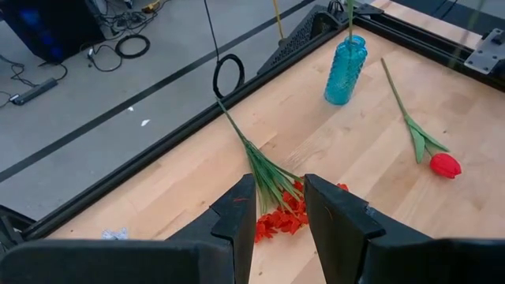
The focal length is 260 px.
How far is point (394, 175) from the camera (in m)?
0.442
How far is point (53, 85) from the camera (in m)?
1.912
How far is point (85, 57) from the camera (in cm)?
210.2
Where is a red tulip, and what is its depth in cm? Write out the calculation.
Pixel: (444, 165)
Endpoints: (442, 175), (450, 155)
Span in pixels = √((450 - 442)² + (175 - 155)²) = 22 px
Actual span ≈ 3.7 cm
Distance = focal length × actual span / span in pixels = 260 × 3.7 / 22 = 43.7 cm
